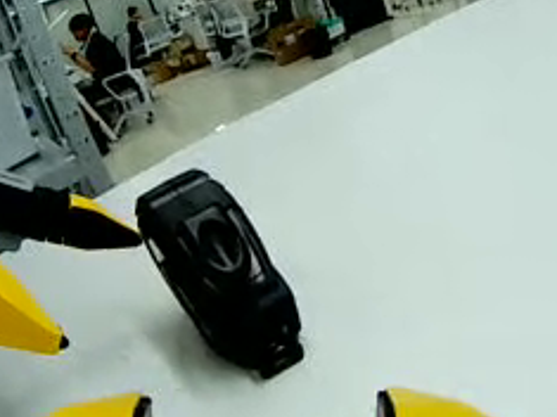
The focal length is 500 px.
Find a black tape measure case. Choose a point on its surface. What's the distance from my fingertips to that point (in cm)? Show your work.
Where the fingertips would meet: at (280, 388), depth ≈ 12.5 cm
Black tape measure case: at (207, 249), depth ≈ 22.0 cm
Ahead = object depth - fingertip depth = 22.0 - 12.5 = 9.5 cm
Right of the fingertips ≈ -3.0 cm
Down from the fingertips ≈ -2.2 cm
Total distance = sqrt(ahead^2 + right^2 + down^2) = sqrt(9.5^2 + (-3.0)^2 + (-2.2)^2) = 10.2 cm
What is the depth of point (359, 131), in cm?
47.0
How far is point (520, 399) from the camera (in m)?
0.155
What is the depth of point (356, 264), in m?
0.278
